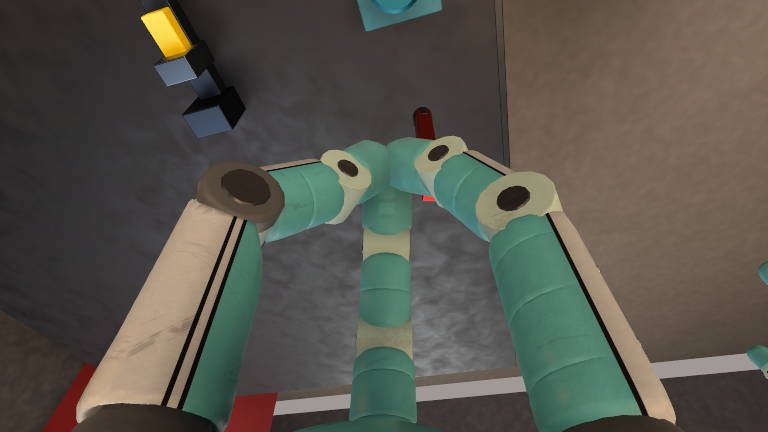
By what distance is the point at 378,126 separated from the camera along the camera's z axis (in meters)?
0.61

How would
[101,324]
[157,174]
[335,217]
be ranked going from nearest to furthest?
[335,217]
[157,174]
[101,324]

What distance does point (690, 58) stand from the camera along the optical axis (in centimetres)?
135.1

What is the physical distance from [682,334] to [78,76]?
340.2cm

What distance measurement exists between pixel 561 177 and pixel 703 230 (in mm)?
896

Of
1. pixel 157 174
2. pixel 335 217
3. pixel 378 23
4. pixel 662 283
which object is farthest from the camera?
pixel 662 283

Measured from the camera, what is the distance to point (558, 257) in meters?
0.07

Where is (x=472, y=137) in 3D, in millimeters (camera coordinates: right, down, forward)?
(147, -131, 620)

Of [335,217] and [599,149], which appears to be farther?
[599,149]

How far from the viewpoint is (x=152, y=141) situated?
63.3 centimetres

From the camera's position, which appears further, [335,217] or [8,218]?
[8,218]

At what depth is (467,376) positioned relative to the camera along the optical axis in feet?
10.00

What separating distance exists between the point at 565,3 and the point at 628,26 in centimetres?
24.9

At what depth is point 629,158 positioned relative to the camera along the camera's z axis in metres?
1.64

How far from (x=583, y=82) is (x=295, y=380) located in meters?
1.50

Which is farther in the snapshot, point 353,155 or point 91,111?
point 91,111

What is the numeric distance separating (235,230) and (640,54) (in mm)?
1695

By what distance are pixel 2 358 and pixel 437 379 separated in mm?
2659

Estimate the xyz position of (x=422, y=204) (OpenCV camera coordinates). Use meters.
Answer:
(0.074, -0.022, 0.719)

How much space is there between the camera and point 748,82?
55.39 inches

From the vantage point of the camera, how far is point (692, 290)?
2.25 meters

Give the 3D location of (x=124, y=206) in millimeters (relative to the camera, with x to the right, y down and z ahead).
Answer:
(-510, -19, 732)

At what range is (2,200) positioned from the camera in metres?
0.72
